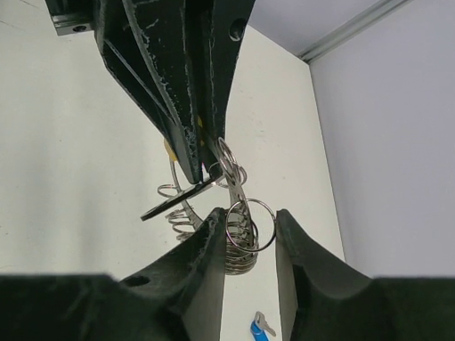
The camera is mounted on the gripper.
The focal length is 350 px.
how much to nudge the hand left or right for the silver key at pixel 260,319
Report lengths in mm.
9 millimeters right

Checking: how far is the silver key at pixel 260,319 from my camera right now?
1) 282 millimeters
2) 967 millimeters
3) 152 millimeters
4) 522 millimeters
4

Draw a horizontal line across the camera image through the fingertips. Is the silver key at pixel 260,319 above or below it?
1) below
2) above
1

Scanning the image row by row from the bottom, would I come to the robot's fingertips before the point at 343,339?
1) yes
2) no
2

